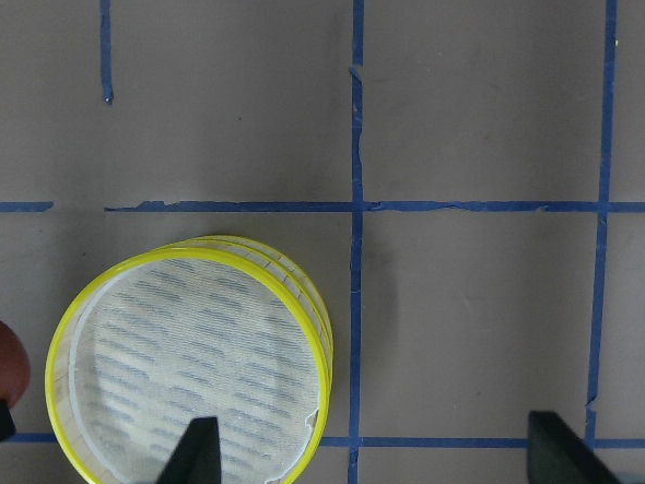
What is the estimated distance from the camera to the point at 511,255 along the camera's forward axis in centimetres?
49.2

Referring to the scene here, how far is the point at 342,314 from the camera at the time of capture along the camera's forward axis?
0.505m

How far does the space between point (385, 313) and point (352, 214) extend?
0.338 ft

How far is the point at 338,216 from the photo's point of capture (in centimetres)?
49.6

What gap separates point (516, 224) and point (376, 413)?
0.234 meters

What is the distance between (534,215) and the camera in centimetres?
48.8

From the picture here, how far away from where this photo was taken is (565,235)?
19.23 inches

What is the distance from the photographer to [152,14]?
487 mm

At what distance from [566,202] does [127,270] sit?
40.0 cm

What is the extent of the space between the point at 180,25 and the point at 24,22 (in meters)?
0.153

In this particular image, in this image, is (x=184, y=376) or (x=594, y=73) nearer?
(x=184, y=376)

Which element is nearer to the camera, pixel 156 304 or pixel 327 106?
pixel 156 304

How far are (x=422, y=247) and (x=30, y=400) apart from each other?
43.2 cm

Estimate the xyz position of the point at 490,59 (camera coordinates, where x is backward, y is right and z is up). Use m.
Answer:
(-0.477, 0.158, 0.172)

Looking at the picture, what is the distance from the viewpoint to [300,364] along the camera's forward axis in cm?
42.1

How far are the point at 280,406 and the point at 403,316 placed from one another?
153 mm

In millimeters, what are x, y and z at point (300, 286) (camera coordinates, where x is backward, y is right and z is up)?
(-431, -19, -38)

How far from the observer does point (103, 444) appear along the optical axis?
428mm

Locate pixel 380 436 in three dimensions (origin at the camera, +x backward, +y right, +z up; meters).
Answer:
(-0.515, 0.059, -0.198)

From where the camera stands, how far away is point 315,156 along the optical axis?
0.492m

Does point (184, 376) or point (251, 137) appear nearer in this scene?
point (184, 376)
